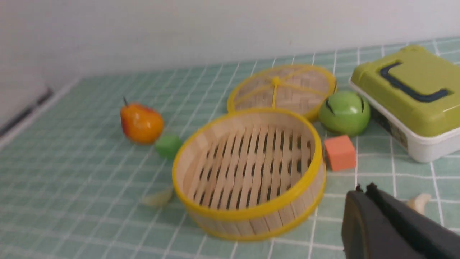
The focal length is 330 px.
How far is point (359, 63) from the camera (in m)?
0.682
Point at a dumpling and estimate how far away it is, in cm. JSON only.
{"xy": [418, 201], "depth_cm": 38.8}
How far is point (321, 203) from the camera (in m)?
0.450
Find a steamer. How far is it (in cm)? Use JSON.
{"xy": [251, 219], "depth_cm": 40.0}
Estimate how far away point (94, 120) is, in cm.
85.4
